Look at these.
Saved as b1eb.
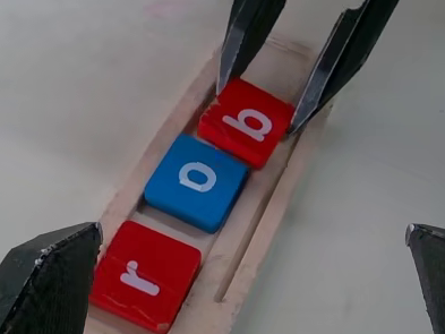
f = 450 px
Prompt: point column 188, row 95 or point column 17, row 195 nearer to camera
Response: Point column 17, row 195

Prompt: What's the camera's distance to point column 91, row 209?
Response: Approx. 16.4cm

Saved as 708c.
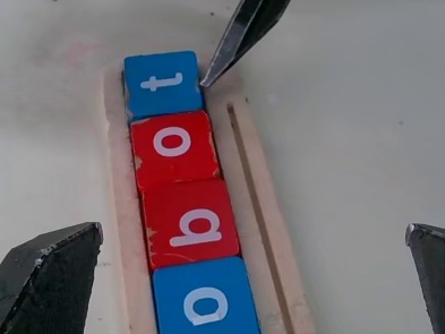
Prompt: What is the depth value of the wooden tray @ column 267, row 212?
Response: Approx. 16.5cm

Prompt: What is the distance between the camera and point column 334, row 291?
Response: Approx. 15.4cm

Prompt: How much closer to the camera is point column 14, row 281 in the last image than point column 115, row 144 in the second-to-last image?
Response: 11.3cm

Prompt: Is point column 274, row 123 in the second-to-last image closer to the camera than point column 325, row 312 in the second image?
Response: No

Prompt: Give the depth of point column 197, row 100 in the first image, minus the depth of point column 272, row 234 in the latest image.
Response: 3.2cm

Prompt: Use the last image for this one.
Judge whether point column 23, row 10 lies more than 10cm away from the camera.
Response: Yes

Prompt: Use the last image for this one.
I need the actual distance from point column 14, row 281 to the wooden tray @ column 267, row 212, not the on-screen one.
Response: Approx. 10.9cm

